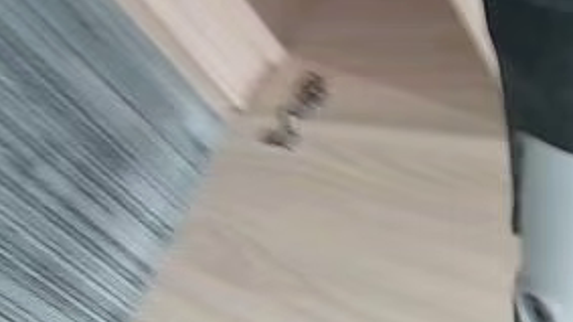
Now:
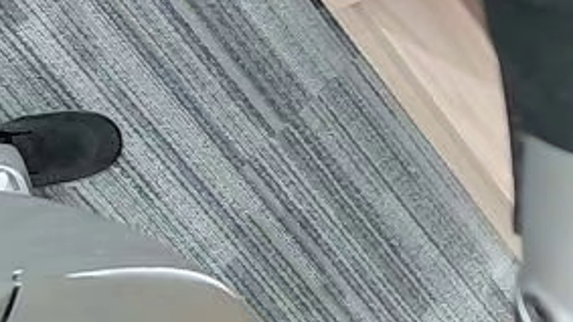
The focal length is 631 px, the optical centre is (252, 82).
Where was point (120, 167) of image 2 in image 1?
out of view
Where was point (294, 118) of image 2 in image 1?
out of view
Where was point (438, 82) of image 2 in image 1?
out of view
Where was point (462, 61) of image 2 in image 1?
out of view
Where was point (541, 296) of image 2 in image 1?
on the gripper
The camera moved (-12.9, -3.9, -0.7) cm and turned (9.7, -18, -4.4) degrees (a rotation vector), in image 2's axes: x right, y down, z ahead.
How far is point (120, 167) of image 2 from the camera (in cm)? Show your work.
Match in image 1: out of view, so can't triangulate
Depth by eye ≈ 62.7 cm
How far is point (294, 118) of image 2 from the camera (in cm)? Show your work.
Match in image 1: out of view, so can't triangulate
Depth by eye ≈ 70.1 cm
